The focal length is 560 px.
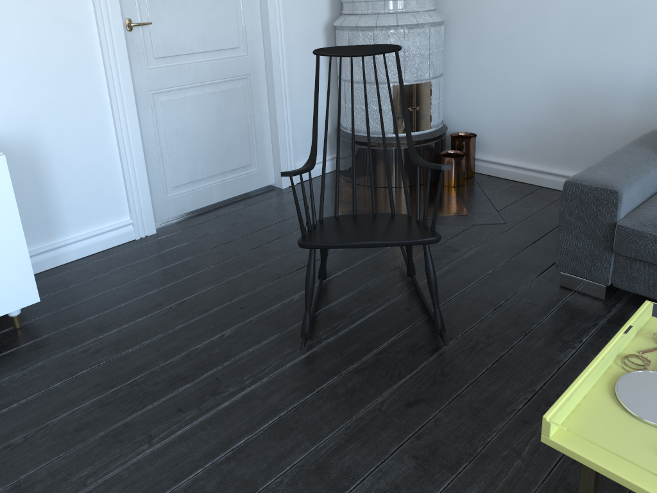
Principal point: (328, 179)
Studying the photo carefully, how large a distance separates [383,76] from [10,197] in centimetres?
217

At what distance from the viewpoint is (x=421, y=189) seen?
363 cm

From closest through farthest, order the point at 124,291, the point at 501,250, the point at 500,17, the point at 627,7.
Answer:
the point at 124,291 → the point at 501,250 → the point at 627,7 → the point at 500,17

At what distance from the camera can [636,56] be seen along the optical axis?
3000 mm

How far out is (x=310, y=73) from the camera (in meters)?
3.78

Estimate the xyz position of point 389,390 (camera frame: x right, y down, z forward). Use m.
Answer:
(0.20, 0.69, 1.84)

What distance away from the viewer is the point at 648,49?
2952mm

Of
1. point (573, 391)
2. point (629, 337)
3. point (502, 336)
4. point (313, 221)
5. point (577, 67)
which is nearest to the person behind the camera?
point (502, 336)

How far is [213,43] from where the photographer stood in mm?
3285

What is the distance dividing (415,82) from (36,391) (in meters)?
2.57

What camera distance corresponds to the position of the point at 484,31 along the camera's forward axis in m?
3.60

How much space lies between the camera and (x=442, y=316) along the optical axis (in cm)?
224

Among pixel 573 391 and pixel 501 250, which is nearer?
pixel 501 250

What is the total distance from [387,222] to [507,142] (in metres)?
1.74

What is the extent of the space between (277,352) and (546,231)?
1623 millimetres

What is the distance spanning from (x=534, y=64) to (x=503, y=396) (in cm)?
225

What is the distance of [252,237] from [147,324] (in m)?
0.87

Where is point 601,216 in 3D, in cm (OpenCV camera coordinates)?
(105, 14, 218)

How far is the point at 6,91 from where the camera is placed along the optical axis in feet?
8.32

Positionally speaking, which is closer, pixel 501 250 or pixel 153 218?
pixel 501 250

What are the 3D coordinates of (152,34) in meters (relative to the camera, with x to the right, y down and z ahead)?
(-0.94, -0.77, 3.01)

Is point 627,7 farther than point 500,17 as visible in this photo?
No

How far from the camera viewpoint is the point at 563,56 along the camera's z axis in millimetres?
3278
